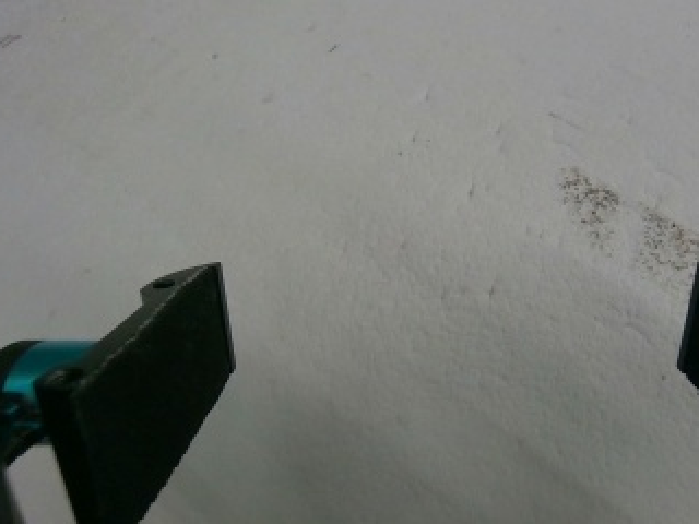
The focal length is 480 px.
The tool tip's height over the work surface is 23 mm.
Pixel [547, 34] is 0 mm above the work surface.
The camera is 127 mm above the work surface.
